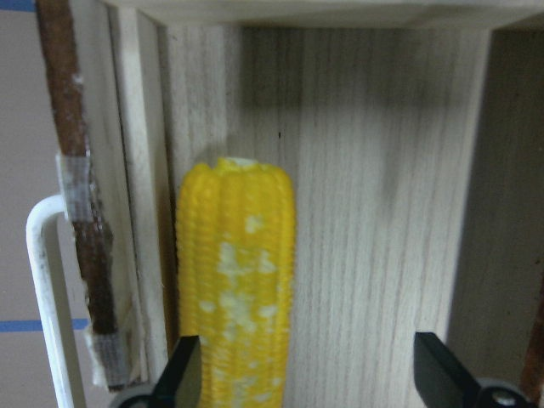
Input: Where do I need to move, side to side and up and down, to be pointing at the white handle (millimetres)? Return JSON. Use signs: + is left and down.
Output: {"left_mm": 106, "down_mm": -45}
